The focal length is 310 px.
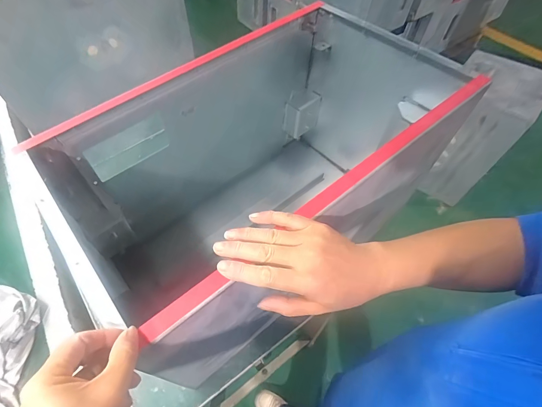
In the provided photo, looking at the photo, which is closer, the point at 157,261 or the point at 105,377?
the point at 105,377

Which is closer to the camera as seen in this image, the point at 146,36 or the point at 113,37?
the point at 113,37

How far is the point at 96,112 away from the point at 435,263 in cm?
42.4

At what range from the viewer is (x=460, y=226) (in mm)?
341

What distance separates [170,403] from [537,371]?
466 millimetres

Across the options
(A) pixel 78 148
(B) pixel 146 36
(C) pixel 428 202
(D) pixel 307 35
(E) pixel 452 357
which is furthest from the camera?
(C) pixel 428 202

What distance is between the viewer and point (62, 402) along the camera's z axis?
0.161 m

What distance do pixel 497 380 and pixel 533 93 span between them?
1.367 metres

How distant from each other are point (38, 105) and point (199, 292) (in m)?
0.740

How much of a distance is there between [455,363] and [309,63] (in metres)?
0.552

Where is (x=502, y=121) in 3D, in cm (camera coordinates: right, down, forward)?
(78.1, -27.6, 118.0)

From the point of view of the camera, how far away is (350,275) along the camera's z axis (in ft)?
0.879

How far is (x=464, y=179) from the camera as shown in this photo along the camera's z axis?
54.78 inches

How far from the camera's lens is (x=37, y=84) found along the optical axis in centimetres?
67.3

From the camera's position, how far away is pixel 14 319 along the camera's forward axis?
45.7cm

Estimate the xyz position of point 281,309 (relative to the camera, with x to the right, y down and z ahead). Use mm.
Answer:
(8, 98, 283)

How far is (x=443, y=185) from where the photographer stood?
4.688 feet

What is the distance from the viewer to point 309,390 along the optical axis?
3.593 feet

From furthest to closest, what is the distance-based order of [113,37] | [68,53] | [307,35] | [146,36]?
1. [146,36]
2. [113,37]
3. [68,53]
4. [307,35]

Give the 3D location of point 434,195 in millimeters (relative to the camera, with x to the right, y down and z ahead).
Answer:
(733, -31, 1519)

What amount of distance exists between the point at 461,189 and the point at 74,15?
152.3cm

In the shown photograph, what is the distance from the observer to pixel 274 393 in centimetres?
107.7
